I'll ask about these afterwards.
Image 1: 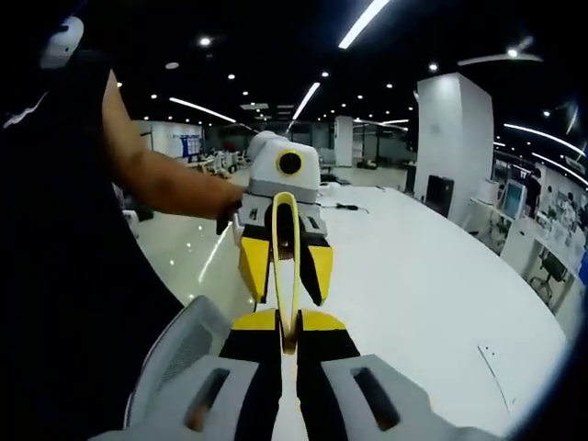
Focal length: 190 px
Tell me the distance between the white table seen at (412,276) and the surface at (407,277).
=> 2.5 centimeters
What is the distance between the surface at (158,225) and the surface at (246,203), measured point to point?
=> 368.1 centimeters
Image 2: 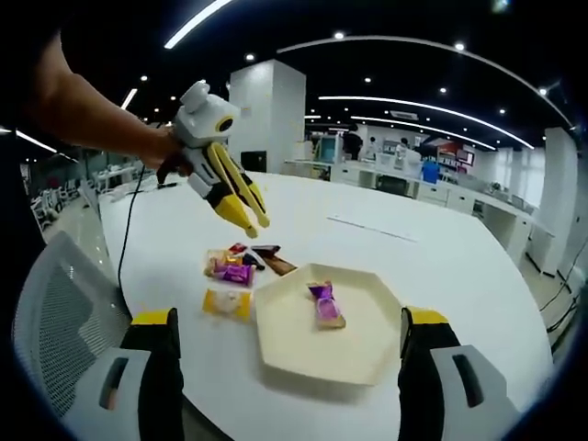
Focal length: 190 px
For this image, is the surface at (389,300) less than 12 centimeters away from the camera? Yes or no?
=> no
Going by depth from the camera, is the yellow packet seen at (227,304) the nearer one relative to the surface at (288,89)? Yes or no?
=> yes
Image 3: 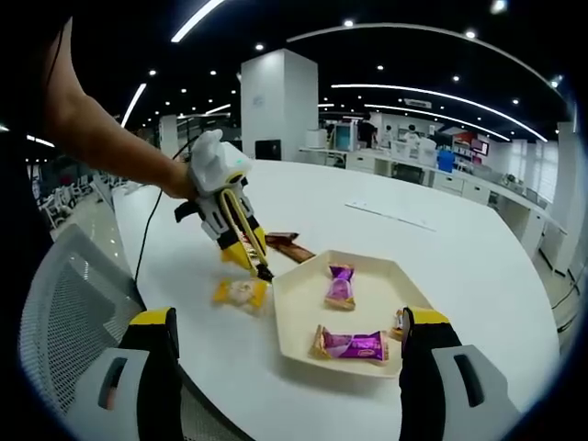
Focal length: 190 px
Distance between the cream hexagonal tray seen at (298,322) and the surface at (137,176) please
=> 32.9 centimeters
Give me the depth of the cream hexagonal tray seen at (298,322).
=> 21.9 centimeters
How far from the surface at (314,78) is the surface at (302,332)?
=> 389.1 centimeters
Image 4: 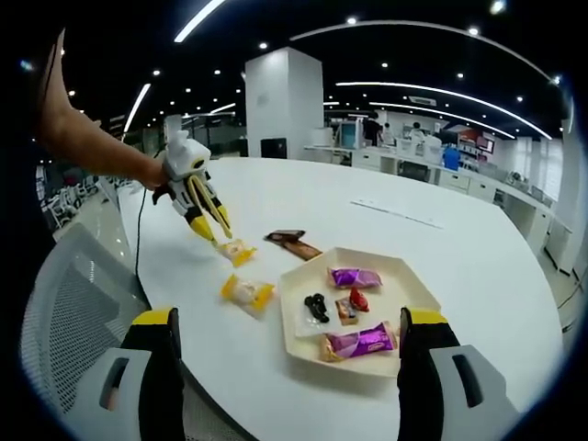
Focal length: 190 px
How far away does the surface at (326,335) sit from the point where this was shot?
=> 18.2 centimeters
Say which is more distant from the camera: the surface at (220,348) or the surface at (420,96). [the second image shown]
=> the surface at (420,96)
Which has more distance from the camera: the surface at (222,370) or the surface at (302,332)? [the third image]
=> the surface at (302,332)
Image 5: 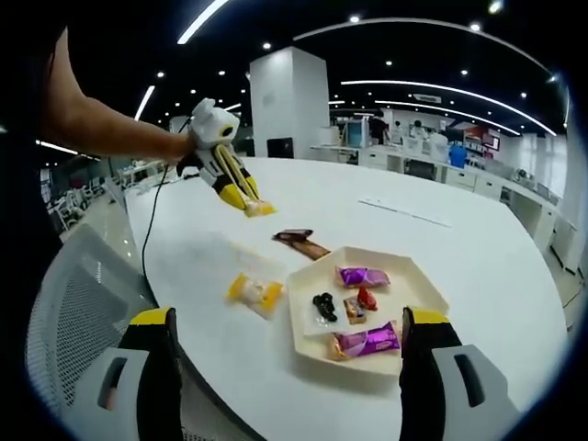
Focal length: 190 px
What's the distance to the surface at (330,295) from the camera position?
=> 24.2 centimeters
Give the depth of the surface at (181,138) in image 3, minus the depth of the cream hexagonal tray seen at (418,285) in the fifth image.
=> 467.0 centimeters
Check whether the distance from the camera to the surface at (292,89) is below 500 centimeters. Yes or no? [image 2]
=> yes
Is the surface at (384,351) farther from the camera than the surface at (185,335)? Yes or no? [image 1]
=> yes
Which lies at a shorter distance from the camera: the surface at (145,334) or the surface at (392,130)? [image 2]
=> the surface at (145,334)
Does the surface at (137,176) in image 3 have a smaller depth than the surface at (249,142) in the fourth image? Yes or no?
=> yes
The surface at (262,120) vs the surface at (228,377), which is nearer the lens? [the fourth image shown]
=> the surface at (228,377)
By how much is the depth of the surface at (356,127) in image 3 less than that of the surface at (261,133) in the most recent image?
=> 83.4 centimeters
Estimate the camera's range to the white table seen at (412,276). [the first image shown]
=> 55.9 centimeters
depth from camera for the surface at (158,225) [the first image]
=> 299.8 centimeters
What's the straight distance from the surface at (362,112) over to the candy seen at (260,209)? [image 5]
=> 639.1 centimeters
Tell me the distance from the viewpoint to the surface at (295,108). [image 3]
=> 272.3 centimeters
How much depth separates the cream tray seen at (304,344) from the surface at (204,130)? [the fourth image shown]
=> 440.9 centimeters
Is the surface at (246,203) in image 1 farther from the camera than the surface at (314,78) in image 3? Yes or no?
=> no
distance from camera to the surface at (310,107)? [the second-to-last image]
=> 283.4 centimeters
